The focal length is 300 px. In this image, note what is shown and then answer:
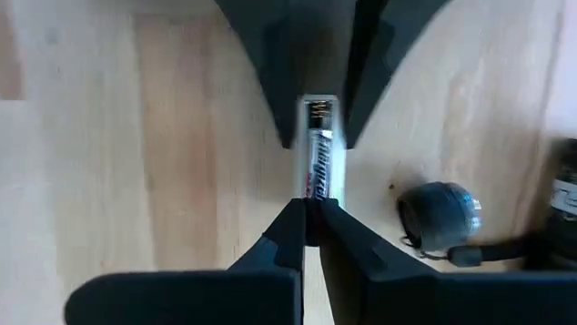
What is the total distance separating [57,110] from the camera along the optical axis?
11.6cm

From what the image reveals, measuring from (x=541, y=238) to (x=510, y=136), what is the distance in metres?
0.050

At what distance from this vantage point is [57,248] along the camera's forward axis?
0.128 m

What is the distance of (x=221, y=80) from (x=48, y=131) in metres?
0.072

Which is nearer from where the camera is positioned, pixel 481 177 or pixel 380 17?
pixel 380 17

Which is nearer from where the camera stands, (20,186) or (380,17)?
(380,17)

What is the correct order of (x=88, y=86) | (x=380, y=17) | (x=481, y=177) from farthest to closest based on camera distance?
1. (x=481, y=177)
2. (x=88, y=86)
3. (x=380, y=17)

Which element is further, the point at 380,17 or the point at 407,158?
the point at 407,158

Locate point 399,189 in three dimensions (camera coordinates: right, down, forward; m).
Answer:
(0.050, 0.012, 0.133)

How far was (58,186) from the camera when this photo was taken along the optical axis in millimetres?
122

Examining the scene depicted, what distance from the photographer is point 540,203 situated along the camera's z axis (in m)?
0.140

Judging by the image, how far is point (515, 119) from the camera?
12.9 centimetres

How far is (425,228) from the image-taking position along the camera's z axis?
11.4 cm

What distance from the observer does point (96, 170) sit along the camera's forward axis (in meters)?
0.122

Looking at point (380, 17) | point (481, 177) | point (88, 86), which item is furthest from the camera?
point (481, 177)

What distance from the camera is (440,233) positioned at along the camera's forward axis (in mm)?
113

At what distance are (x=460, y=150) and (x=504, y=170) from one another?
0.081 ft

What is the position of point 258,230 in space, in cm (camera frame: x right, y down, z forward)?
(-1.3, 3.1, 13.3)

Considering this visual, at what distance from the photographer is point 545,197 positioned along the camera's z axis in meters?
0.139

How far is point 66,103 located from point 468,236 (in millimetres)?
165

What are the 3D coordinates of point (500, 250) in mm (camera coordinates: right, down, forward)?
(102, 42, 141)

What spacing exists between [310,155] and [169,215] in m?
0.068

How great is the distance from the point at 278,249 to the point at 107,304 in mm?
38
